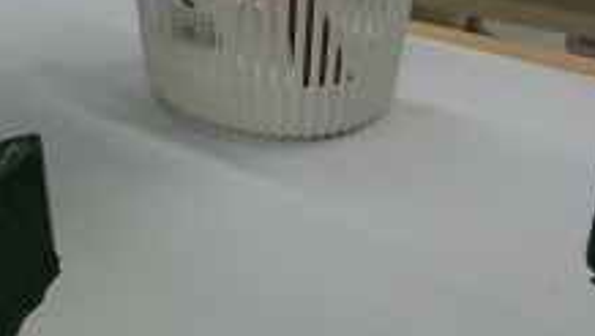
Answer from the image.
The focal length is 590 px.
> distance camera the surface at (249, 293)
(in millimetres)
Its depth is about 214 mm.
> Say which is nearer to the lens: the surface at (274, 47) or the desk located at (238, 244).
Should be the desk located at (238, 244).
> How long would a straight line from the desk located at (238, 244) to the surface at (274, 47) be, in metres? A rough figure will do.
roughly 0.10 m
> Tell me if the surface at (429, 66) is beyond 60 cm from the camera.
No.
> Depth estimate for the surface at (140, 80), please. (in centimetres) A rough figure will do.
The camera is 36 cm from the surface at (140, 80).
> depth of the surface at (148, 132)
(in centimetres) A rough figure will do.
Close to 31 cm.
